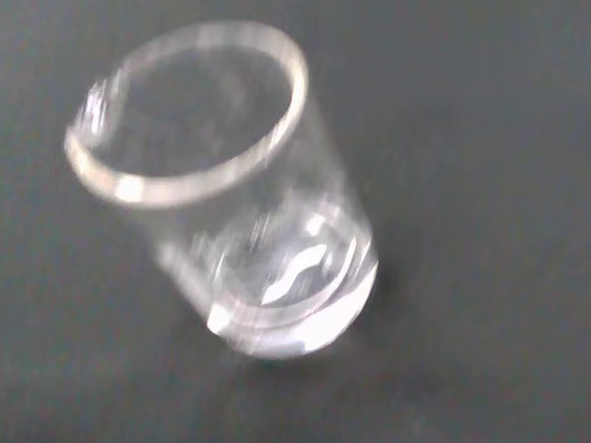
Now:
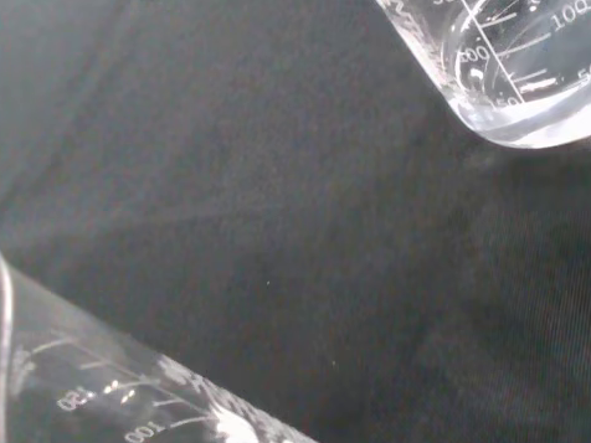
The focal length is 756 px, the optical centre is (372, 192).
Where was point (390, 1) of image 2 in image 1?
[175, 264]
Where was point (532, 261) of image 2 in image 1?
out of view
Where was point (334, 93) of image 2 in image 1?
[104, 277]
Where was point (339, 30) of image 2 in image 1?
[108, 213]
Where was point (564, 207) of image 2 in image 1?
[290, 406]
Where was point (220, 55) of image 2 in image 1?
out of view
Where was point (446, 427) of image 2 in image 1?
out of view
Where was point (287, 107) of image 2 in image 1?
[57, 283]
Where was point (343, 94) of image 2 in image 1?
[112, 279]
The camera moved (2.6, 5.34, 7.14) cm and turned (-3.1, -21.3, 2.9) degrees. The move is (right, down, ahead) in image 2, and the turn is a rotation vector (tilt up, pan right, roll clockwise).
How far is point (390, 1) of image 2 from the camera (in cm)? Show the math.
Same point in image 1: (175, 264)
Lens distortion: small
Without the rotation = (175, 264) rotated by (3.1, 21.3, -2.9) degrees = (464, 224)
Shift in y = 224 - 1 = 223 px
Pixels from centre = 224 - 192 = 32 px
Depth = (focal length * move down - pixels from centre * move ahead) / shift = (756 * 5.34 - 32 * 7.14) / 223 = (4037.04 - 228.48) / 223 = 3808.56 / 223 = 17.1 cm
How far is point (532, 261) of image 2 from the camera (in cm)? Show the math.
Same point in image 1: out of view, so can't triangulate
Depth: about 17.6 cm
